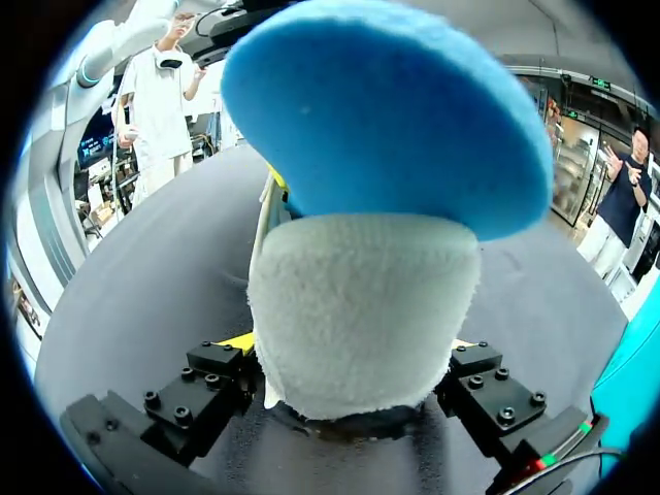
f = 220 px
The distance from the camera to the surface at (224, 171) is 17.3 inches.
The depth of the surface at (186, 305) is 5.5 inches.
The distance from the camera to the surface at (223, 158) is 22.6 inches.
